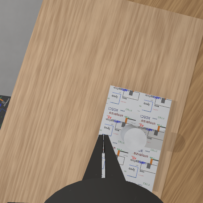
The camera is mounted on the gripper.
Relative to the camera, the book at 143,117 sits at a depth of 0.317 metres.
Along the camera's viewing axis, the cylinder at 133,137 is 0.259 metres out.
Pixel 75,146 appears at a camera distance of 0.331 metres.
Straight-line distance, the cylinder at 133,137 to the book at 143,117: 0.076 metres.
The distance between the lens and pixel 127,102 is 0.321 metres.
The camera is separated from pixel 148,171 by 0.309 metres.
